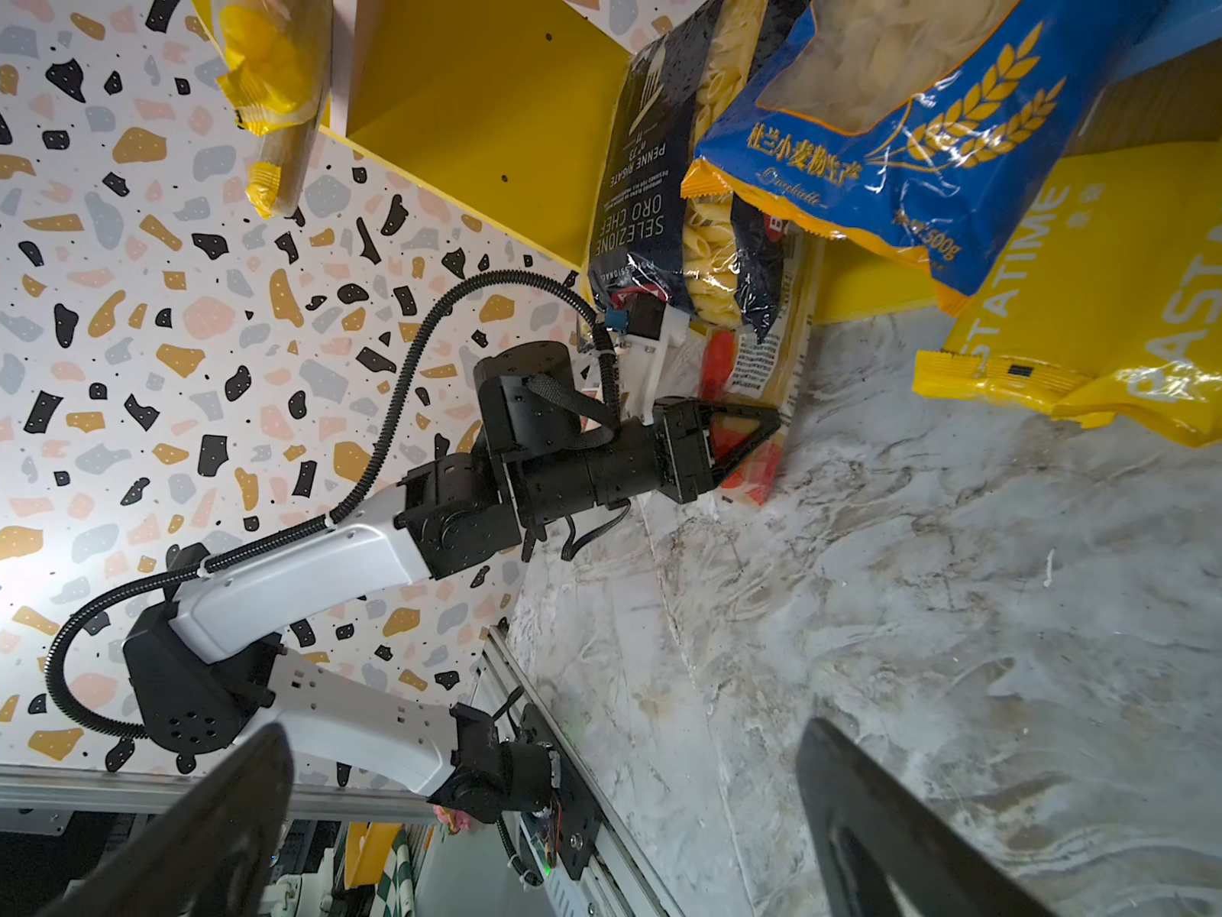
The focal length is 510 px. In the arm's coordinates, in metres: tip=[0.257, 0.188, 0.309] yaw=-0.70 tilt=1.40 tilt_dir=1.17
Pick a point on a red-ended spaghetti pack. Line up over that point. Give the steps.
Red-ended spaghetti pack: pixel (759, 476)
Going straight down, the gripper lands at: (1179, 866)
Offset right in the image: about -0.087 m
Offset up in the image: about 0.243 m
Image right, in the arm's axes = (cos(yaw), sin(yaw)) = (cos(-0.70), sin(-0.70)) = (0.765, -0.644)
Image up, in the arm's axes = (-sin(yaw), cos(yaw)) = (0.644, 0.765)
Move = offset right * image right + offset up * image up = -0.087 * (0.765, -0.644) + 0.243 * (0.644, 0.765) = (0.090, 0.242) m
Target = tip + move = (0.257, 0.188) + (0.090, 0.242) = (0.347, 0.430) m
Distance to move = sqrt(0.090^2 + 0.242^2) = 0.258 m
Lined up to begin with (within 0.02 m)? 0.258 >= 0.02, so no
